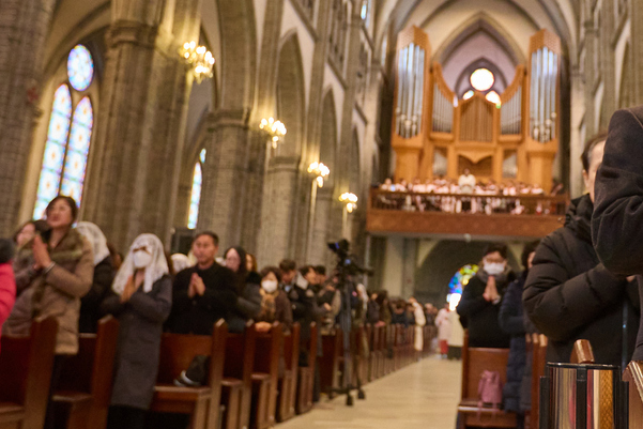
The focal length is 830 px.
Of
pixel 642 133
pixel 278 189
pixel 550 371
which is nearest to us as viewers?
pixel 550 371

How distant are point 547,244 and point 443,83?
1172 inches

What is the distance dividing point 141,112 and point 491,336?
259 inches

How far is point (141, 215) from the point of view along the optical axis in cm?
1155

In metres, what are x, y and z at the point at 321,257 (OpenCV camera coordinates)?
(0.08, 1.10, 22.79)

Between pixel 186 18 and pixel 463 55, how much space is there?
81.8 feet

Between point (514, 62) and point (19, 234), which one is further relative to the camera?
point (514, 62)

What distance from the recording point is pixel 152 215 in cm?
1183

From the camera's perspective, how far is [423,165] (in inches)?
1263

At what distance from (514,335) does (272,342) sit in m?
2.73

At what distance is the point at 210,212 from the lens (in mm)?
15483

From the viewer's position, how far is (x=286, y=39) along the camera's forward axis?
18.4 meters

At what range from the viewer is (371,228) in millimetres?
26195

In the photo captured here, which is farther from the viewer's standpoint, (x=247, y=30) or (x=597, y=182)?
(x=247, y=30)

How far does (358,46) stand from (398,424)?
64.0 ft

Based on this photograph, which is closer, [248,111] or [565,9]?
[248,111]

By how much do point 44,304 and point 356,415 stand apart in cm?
453

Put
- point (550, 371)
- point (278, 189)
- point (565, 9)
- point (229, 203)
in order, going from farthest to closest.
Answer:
1. point (565, 9)
2. point (278, 189)
3. point (229, 203)
4. point (550, 371)

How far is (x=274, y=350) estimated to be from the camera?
7857 millimetres

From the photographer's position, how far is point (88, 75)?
1978 cm

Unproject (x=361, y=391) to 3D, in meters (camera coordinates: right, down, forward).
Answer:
(0.56, 2.26, 11.21)

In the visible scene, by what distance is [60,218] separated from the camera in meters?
5.61

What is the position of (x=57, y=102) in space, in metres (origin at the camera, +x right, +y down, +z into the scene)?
(-5.49, -2.45, 18.87)
